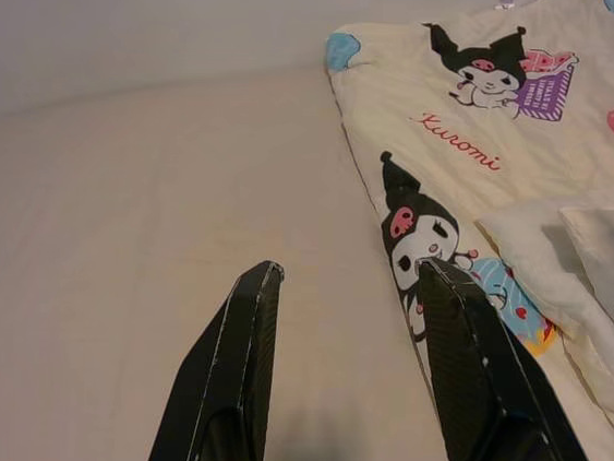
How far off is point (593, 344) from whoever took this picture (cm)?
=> 40.5 cm.
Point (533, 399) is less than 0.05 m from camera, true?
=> no
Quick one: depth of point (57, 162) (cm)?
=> That's 77.7 cm.
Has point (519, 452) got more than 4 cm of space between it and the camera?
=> yes
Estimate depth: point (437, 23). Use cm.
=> I'd estimate 83.6 cm.
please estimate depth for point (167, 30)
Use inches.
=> Depth: 32.4 in.
